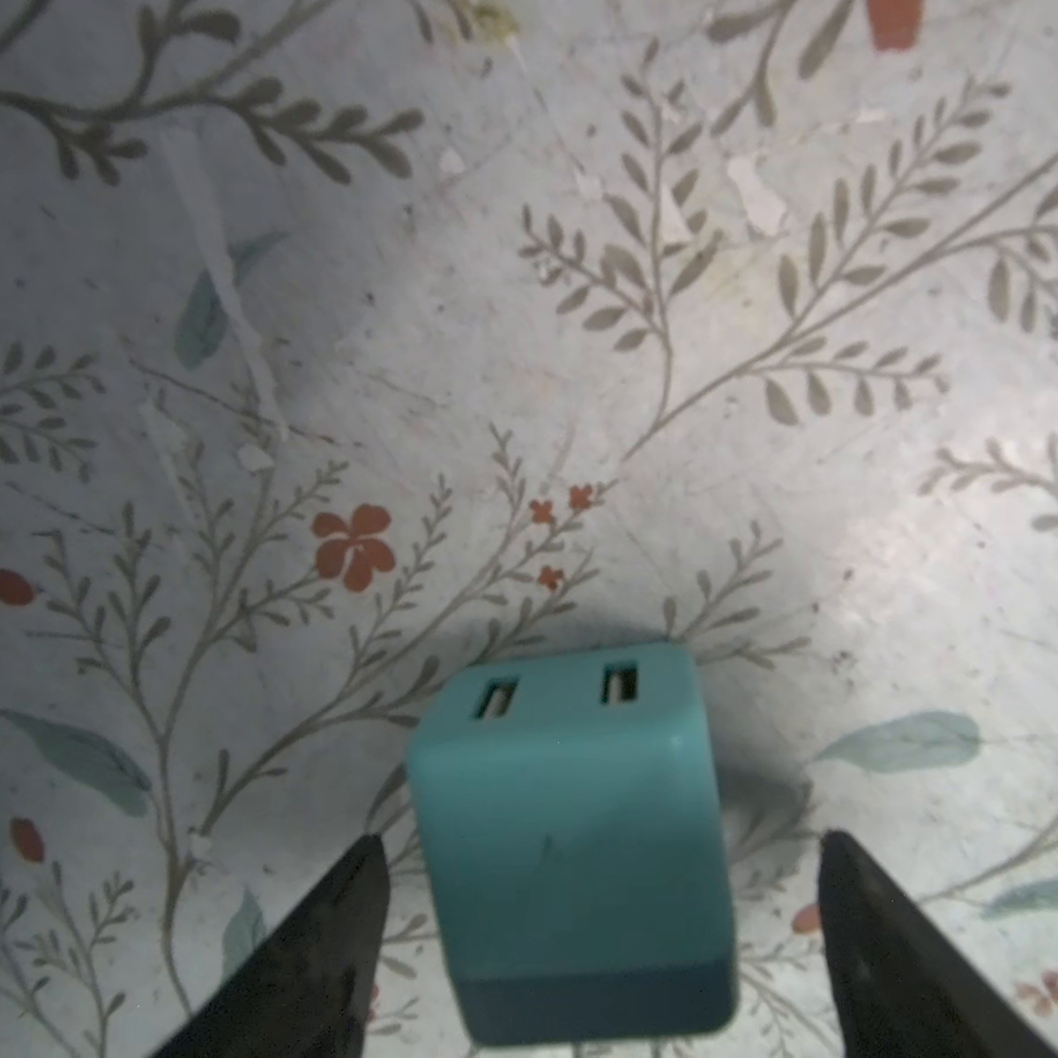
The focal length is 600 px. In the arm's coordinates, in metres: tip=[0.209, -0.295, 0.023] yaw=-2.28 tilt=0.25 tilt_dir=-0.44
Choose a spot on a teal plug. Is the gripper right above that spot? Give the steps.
Teal plug: pixel (562, 780)
Spot straight below the gripper: (597, 872)
Offset right in the image ≈ -0.003 m
Offset up in the image ≈ 0.025 m
Image right, in the arm's axes = (cos(yaw), sin(yaw)) = (cos(-2.28), sin(-2.28)) = (-0.651, -0.759)
Image up, in the arm's axes = (-sin(yaw), cos(yaw)) = (0.759, -0.651)
Move = offset right * image right + offset up * image up = -0.003 * (-0.651, -0.759) + 0.025 * (0.759, -0.651) = (0.021, -0.014) m
New position = tip + move = (0.209, -0.295) + (0.021, -0.014) = (0.230, -0.309) m
Length of the move = sqrt(0.021^2 + (-0.014)^2) = 0.025 m
Lined up (within 0.02 m)? 0.025 >= 0.02, so no
